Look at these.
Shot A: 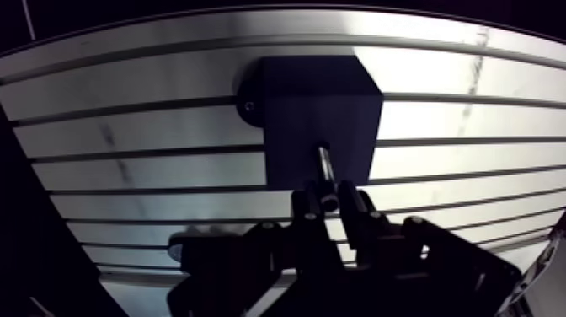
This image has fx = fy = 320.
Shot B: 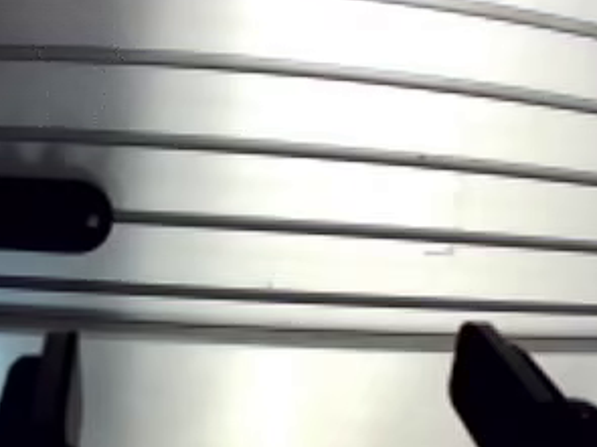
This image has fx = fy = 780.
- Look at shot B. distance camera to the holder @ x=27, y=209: 0.444 m
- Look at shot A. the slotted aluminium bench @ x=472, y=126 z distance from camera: 0.281 m
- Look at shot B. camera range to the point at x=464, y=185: 0.502 m
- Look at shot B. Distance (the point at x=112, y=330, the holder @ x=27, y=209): 0.102 m
